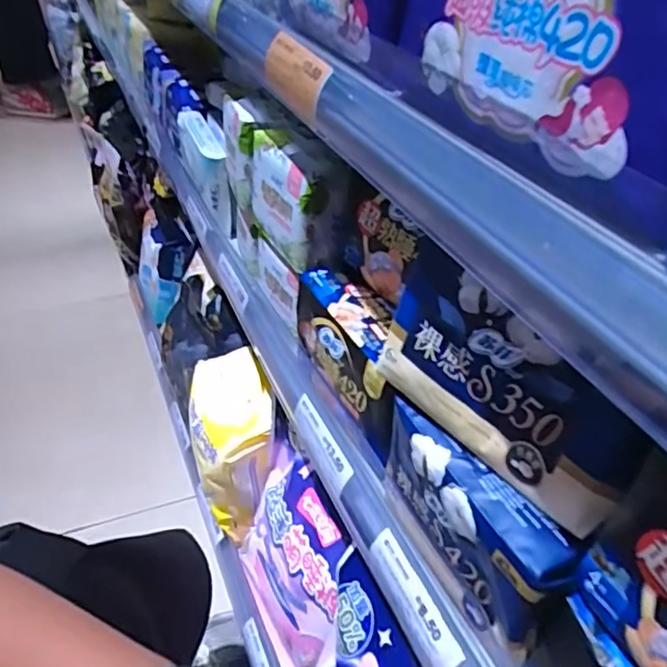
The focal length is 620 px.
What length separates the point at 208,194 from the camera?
70.3 cm

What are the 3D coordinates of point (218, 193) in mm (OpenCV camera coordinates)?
(-125, -152, 671)

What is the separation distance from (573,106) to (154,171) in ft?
3.076

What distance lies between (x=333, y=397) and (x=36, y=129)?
187.9cm

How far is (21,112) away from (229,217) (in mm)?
1724

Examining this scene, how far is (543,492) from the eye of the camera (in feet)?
0.986

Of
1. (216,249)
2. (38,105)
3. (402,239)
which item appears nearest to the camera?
(402,239)

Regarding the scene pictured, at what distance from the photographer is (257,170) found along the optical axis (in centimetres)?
52.6

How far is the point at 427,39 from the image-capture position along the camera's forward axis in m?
0.285

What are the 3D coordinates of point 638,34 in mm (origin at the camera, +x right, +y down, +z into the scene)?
(96, -94, 193)

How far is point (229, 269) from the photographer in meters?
0.653

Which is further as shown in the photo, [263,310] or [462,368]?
[263,310]

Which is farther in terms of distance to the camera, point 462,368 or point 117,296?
point 117,296

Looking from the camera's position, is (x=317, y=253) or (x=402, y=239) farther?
(x=317, y=253)

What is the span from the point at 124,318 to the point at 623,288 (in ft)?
3.898

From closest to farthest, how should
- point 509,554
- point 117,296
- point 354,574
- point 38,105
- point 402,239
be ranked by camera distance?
1. point 509,554
2. point 402,239
3. point 354,574
4. point 117,296
5. point 38,105

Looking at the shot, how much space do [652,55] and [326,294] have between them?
0.295 meters

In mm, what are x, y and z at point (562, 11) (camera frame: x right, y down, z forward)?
(80, -112, 215)

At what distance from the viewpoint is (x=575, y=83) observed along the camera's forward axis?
21.4cm

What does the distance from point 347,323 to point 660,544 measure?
244 millimetres

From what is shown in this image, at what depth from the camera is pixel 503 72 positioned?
248mm

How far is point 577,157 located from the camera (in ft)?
0.723

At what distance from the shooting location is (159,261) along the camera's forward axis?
0.966 m
